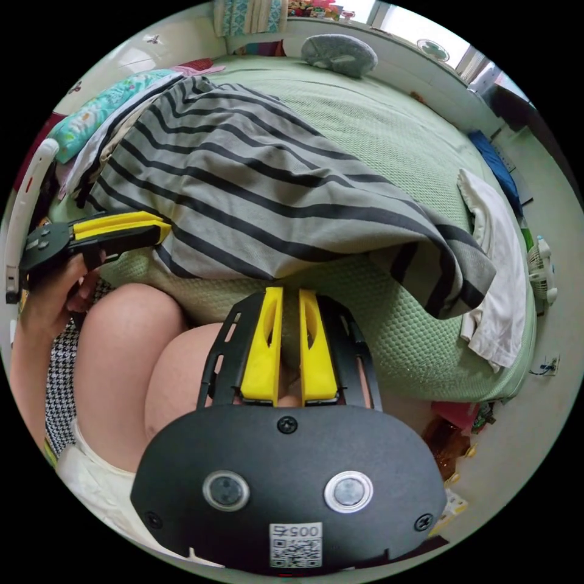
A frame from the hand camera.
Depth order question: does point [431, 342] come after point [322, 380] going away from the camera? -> Yes.
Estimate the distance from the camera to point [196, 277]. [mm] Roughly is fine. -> Approximately 162 mm.
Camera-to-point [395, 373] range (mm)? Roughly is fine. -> Approximately 174 mm.
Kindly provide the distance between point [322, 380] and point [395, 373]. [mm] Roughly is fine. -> Approximately 169 mm.
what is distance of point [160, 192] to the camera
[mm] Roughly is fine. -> Approximately 167 mm.
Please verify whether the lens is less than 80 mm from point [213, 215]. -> No.
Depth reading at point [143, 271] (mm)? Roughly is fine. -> Approximately 163 mm.
